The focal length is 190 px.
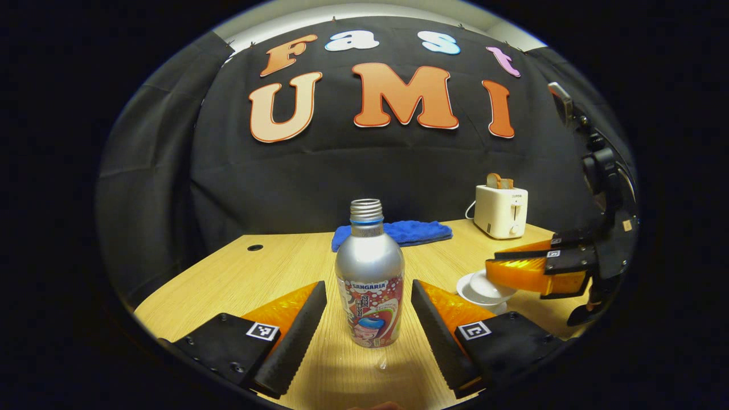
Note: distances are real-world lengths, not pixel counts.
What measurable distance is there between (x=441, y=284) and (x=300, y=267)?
0.317 metres

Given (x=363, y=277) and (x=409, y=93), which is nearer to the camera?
(x=363, y=277)

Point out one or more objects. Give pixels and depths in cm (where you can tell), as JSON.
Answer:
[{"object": "wooden table", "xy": [273, 273], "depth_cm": 36.3}, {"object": "silver water bottle", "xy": [369, 279]}, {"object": "white teacup", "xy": [483, 291]}]

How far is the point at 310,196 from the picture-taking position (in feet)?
1.999

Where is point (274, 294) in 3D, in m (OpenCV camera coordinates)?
(-0.172, 0.187, 0.282)

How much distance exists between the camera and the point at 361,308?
0.140 meters

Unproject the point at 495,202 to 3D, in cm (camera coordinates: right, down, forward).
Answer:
(40.0, -2.0, 44.9)

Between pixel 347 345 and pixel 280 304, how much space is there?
5.92 inches

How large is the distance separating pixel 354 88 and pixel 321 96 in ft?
0.404

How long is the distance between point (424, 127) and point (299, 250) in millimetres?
620

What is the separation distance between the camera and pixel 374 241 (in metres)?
0.143

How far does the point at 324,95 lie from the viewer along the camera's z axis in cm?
52.6

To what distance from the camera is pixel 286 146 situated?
56.3 cm

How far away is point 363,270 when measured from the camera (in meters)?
0.132

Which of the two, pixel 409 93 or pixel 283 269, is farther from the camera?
pixel 409 93

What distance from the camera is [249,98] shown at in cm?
51.2

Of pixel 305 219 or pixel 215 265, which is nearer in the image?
pixel 215 265

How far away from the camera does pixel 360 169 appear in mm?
595
